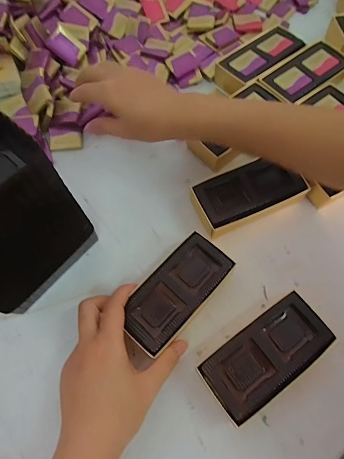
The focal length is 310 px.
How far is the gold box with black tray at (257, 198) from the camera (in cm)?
33.8
